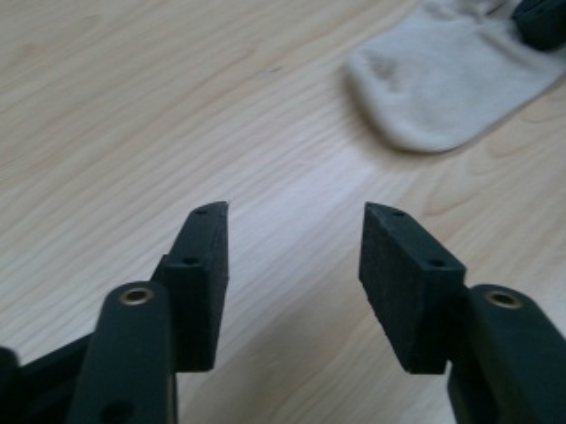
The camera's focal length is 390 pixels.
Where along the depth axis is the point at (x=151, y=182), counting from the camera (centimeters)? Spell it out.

Seventeen centimetres.

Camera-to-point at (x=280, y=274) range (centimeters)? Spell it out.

Fifteen centimetres.

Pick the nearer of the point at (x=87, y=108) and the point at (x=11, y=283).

The point at (x=11, y=283).

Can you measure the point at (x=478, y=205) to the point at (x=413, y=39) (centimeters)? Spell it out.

Eleven centimetres.

